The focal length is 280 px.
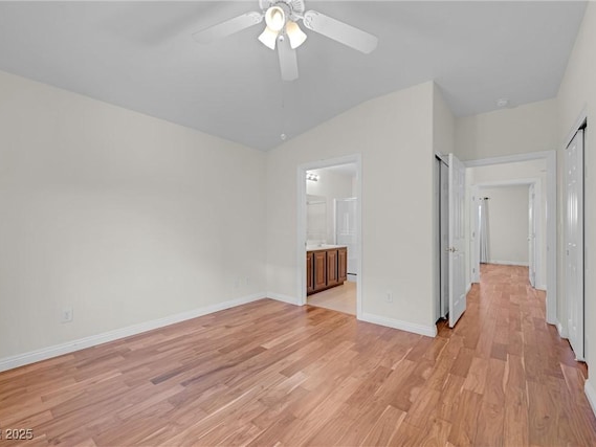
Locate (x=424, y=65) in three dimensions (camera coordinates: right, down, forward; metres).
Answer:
(1.25, -1.56, 2.69)

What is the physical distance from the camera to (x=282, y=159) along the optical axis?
4.52 m

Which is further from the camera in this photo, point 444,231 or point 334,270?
point 334,270

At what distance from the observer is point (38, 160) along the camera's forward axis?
2600mm

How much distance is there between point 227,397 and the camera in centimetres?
203

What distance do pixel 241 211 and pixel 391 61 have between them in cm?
282

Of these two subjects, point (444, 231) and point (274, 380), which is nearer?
point (274, 380)

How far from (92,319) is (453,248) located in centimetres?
396

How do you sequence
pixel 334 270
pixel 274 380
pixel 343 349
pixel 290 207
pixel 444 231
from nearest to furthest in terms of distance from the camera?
1. pixel 274 380
2. pixel 343 349
3. pixel 444 231
4. pixel 290 207
5. pixel 334 270

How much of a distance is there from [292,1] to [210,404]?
270 centimetres

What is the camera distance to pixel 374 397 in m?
1.97

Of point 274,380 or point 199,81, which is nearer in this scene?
point 274,380

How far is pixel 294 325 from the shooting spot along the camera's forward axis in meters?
3.43

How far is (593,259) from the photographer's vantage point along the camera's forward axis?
177 centimetres

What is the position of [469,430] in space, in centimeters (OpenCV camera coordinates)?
(102, 123, 161)

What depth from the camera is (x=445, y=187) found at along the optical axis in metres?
3.53

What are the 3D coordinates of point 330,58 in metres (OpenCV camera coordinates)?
(0.31, -1.56, 2.61)

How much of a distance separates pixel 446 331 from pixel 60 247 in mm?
4089

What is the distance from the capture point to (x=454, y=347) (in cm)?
273

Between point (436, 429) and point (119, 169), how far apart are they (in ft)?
11.8

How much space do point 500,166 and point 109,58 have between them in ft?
22.4

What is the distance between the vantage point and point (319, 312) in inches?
154

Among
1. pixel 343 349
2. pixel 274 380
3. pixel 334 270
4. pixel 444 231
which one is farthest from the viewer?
pixel 334 270
